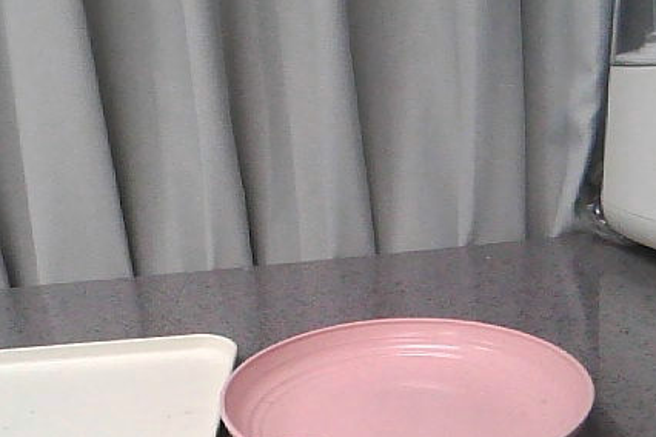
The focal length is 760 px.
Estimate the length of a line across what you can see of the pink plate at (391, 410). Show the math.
Actual span ≈ 18.7 cm
Opposite edges: (222, 410), (589, 410)
Apparent span = 589 − 222 = 367 px
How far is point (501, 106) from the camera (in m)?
0.753
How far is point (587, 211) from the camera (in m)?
0.767
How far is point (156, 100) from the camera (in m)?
0.765
